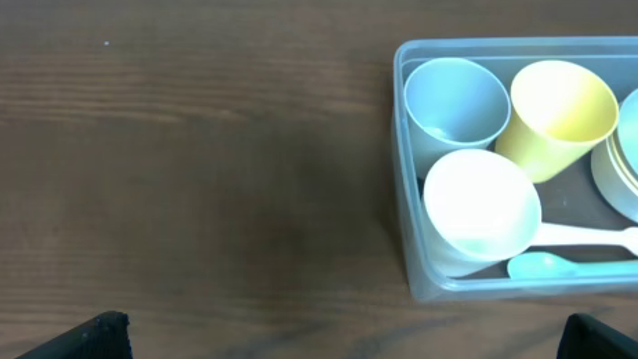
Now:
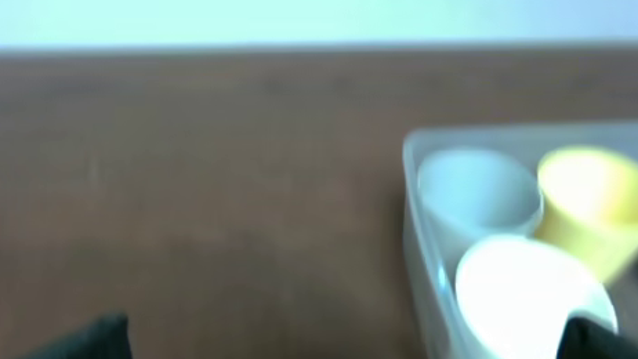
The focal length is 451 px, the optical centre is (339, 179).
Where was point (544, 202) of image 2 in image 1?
[511, 114]
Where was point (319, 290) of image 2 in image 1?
[317, 171]
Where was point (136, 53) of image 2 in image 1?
out of view
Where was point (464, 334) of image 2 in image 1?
[424, 229]
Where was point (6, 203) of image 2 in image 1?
[34, 81]
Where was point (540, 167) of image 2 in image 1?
[514, 82]
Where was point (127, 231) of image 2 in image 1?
[149, 112]
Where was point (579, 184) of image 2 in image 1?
[547, 94]
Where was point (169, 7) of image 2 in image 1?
out of view
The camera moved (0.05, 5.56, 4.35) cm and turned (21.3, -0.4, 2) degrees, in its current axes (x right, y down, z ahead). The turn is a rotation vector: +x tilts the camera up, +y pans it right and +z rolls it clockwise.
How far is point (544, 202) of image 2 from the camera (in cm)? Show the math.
In image 1: (511, 114)
Lens distortion: small
With the camera's turn undone = (511, 114) rotated by (-21.3, 0.4, -2) degrees = (518, 278)
Disparity in y = 278 − 202 = 76 px
Pixels from centre = 278 − 179 = 99 px
Depth = (focal length × move down − pixels from centre × move ahead) ÷ disparity = (451 × 5.56 − 99 × 4.35) ÷ 76 = (2507.56 − 430.65) ÷ 76 = 2076.91 ÷ 76 = 27.3 cm
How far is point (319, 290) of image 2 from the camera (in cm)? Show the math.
In image 1: (317, 171)
Lens distortion: small
With the camera's turn undone = (317, 171) rotated by (-21.3, 0.4, -2) degrees = (322, 346)
Disparity in y = 346 − 290 = 56 px
Pixels from centre = 346 − 179 = 167 px
Depth = (focal length × move down − pixels from centre × move ahead) ÷ disparity = (451 × 5.56 − 167 × 4.35) ÷ 56 = (2507.56 − 726.45) ÷ 56 = 1781.11 ÷ 56 = 31.8 cm
